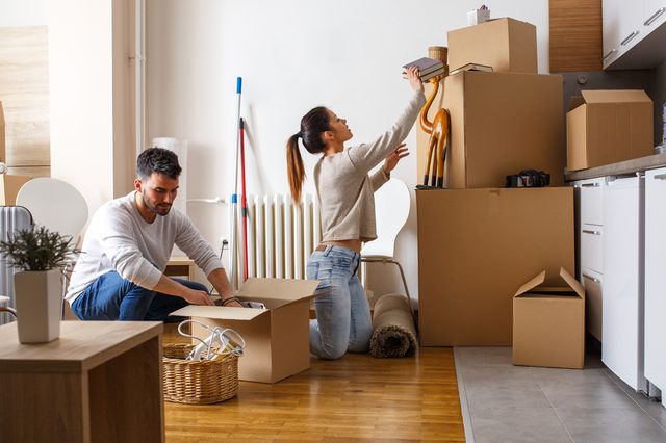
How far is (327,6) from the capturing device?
451cm

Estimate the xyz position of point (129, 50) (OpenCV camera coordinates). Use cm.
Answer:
(-122, -102, 452)

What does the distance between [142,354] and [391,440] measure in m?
0.82

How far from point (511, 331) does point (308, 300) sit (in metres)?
1.03

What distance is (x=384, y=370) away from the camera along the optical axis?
10.1 feet

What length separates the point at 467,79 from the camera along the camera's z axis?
3.49 m

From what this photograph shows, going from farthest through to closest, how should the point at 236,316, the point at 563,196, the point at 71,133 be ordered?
the point at 71,133 > the point at 563,196 > the point at 236,316

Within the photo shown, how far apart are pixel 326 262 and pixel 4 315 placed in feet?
4.22

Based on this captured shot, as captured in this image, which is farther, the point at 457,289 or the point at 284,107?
the point at 284,107

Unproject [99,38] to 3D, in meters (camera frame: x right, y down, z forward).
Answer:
(-1.34, -1.05, 4.33)

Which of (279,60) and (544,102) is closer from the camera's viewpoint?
(544,102)

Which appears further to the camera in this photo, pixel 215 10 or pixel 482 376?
pixel 215 10

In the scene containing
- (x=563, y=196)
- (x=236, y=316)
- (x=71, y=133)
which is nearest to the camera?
(x=236, y=316)

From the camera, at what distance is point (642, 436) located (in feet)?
7.07

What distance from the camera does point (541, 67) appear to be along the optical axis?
4.27m

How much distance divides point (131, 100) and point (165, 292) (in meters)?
2.11

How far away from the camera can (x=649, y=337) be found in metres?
2.40

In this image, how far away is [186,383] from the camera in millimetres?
2604

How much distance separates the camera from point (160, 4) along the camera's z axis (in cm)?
470

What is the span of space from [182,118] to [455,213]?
202cm

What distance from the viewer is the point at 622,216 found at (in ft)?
8.71

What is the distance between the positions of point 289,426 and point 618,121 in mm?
1923

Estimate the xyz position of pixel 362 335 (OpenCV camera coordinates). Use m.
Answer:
(0.13, 0.51, 3.42)
